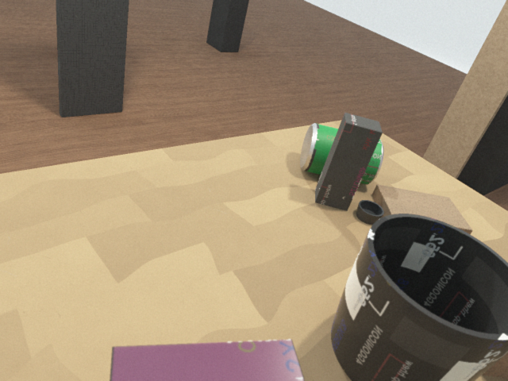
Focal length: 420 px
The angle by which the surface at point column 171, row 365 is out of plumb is 90°.
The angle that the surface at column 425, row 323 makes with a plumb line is 1°.
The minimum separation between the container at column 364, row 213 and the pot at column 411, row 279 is 138 mm.
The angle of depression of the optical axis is 33°.
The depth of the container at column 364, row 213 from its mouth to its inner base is 13 mm.
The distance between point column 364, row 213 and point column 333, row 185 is 56 mm.
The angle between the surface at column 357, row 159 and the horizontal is 90°.
